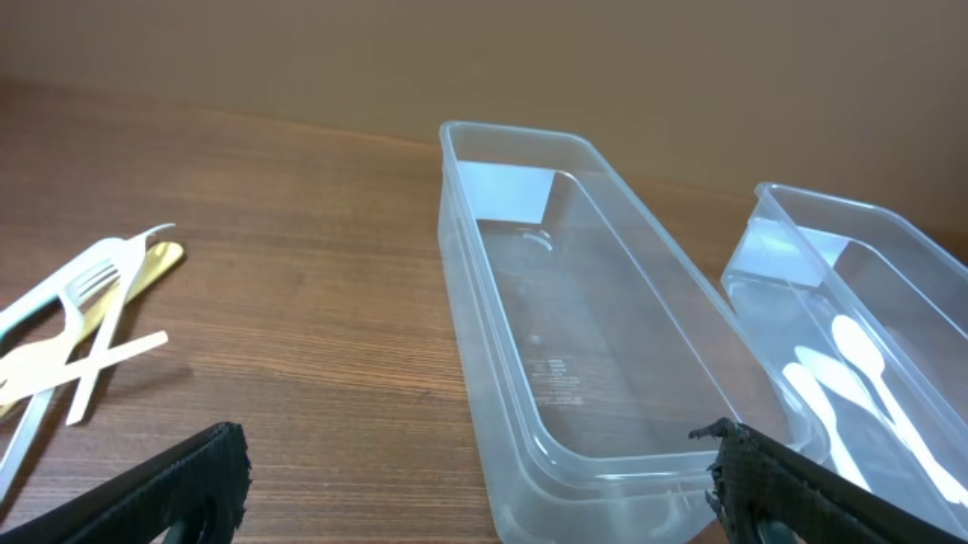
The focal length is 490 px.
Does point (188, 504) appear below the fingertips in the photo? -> yes
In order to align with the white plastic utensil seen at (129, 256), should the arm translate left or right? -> left
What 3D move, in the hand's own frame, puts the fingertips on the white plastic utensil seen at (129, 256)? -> left: 0.239 m, down: 0.061 m and forward: 0.228 m
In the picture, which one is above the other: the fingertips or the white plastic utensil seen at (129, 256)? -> the white plastic utensil seen at (129, 256)
